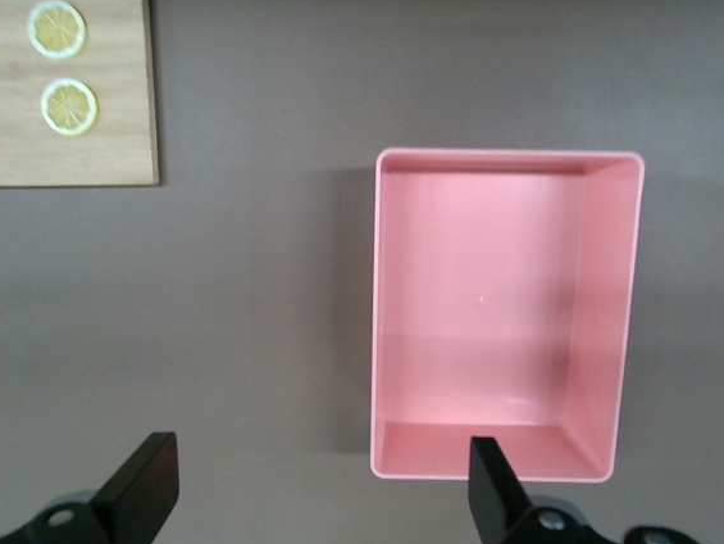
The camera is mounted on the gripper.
[INFO] the spot at (427, 155) distance from viewpoint: 46cm
[INFO] depth to the spot at (593, 76): 52cm
[INFO] the spot at (294, 23) distance to camera: 52cm
[INFO] the spot at (45, 91) observed depth: 52cm
